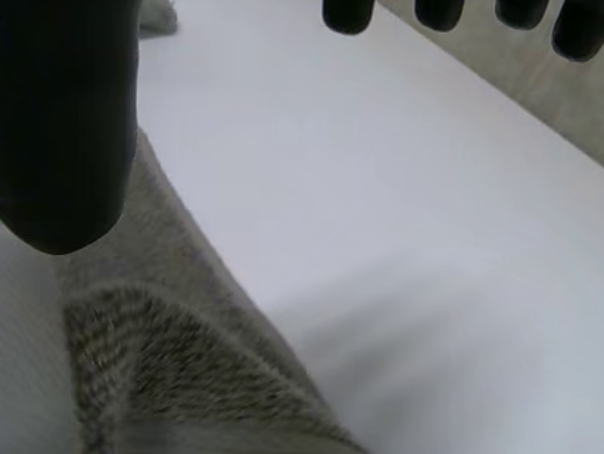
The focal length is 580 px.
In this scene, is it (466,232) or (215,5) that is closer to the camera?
(466,232)

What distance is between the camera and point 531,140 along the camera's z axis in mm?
606

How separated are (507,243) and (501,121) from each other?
22.2 cm

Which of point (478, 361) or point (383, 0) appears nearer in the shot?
point (478, 361)

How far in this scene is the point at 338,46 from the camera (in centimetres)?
63.0

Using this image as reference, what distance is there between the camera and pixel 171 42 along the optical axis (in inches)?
20.05

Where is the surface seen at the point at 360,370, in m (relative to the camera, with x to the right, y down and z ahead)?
(0.032, 0.077, 0.320)

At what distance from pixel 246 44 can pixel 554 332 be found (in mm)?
375

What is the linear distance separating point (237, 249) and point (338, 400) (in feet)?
0.349

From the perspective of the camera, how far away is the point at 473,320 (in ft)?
1.222

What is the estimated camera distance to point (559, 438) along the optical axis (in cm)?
32.8

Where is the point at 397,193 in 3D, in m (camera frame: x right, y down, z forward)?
(0.074, -0.026, 0.445)

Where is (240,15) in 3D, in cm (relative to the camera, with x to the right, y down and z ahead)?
(-6.5, -22.4, 60.6)

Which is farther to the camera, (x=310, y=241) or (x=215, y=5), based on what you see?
(x=215, y=5)

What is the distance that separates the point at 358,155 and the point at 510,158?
0.601 ft

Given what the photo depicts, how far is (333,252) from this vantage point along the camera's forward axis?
374 mm

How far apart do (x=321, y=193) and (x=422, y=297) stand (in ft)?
0.334

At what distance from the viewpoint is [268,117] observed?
0.467 metres

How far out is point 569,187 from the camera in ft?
1.807

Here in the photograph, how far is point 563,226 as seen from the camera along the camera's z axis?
0.494 metres

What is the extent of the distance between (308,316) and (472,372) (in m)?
0.104
